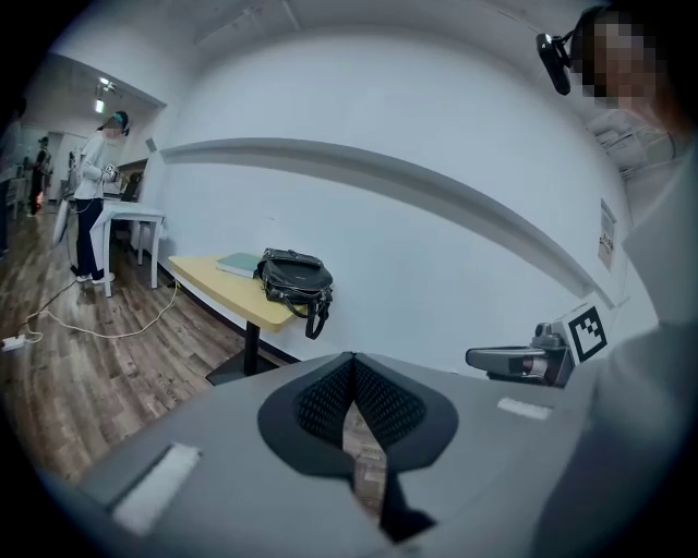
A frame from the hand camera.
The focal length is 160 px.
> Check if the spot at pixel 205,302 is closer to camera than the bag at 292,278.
No
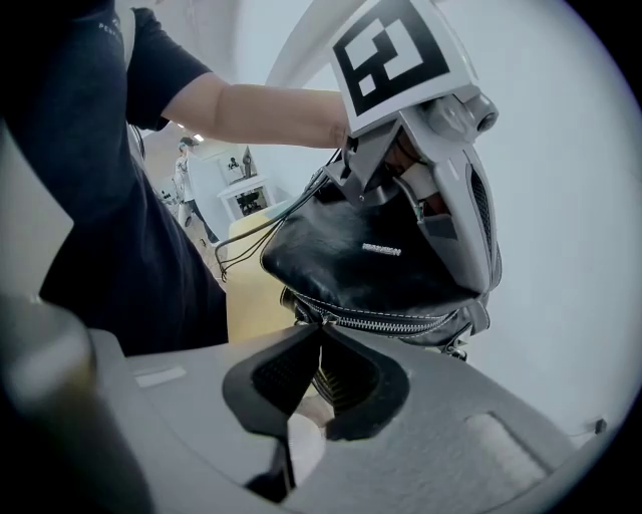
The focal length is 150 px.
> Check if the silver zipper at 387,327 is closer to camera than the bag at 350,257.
Yes
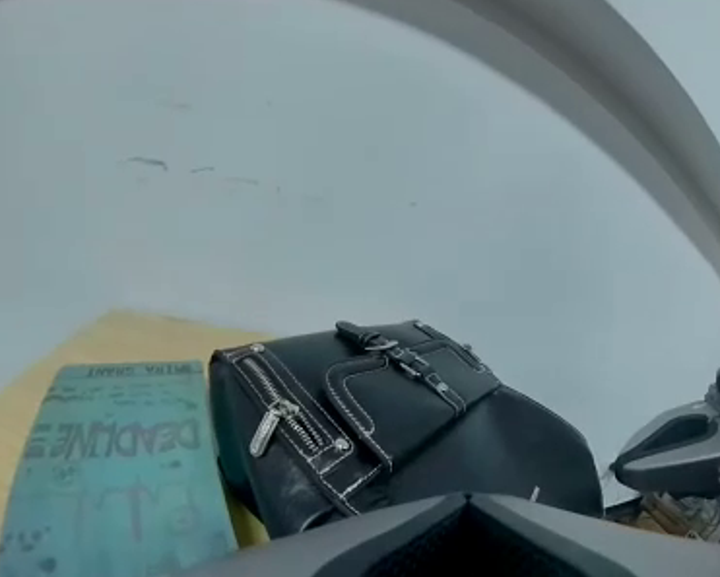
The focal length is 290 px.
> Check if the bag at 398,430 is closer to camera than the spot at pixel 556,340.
Yes
